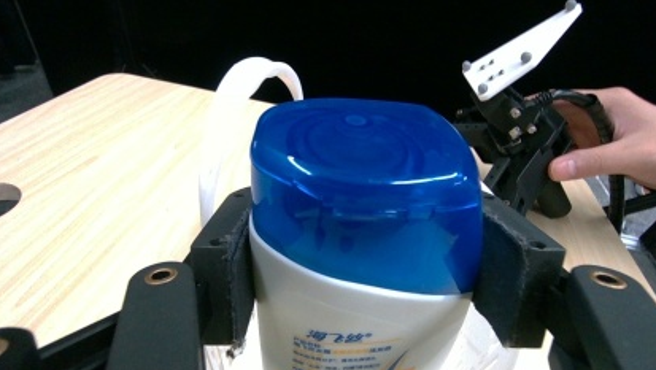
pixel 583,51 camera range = 31.9 in
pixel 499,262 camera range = 3.1 in
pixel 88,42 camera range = 46.5 in
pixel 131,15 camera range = 45.6 in
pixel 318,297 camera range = 2.9 in
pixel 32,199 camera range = 10.3 in
